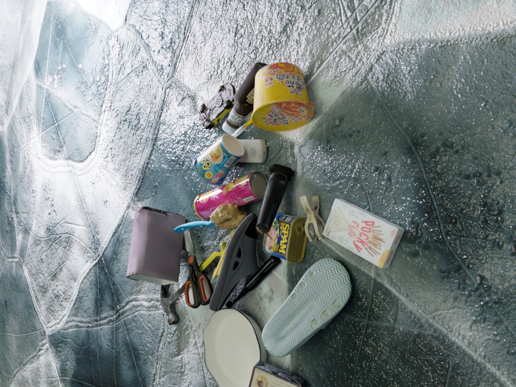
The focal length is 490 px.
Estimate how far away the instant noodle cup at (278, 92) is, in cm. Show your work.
Edges: (282, 62), (282, 131)
True size across the line of sight ≈ 15.4 cm
Size in the image = 131 - 62 = 69 px
Depth = focal length · true size / size in the image = 490 · 15.4 / 69 = 109.4 cm
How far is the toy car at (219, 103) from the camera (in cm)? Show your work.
Edges: (201, 121), (235, 89)
True size across the line of sight ≈ 12.6 cm
Size in the image = √((235 - 201)² + (121 - 89)²) = 47 px
Depth = focal length · true size / size in the image = 490 · 12.6 / 47 = 131.4 cm
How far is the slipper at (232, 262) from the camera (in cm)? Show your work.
Edges: (254, 213), (213, 311)
True size across the line of sight ≈ 25.5 cm
Size in the image = √((254 - 213)² + (311 - 213)²) = 106 px
Depth = focal length · true size / size in the image = 490 · 25.5 / 106 = 117.9 cm
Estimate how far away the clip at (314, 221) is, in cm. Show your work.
Edges: (306, 196), (313, 241)
True size across the line of sight ≈ 9.9 cm
Size in the image = √((313 - 306)² + (241 - 196)²) = 46 px
Depth = focal length · true size / size in the image = 490 · 9.9 / 46 = 105.5 cm
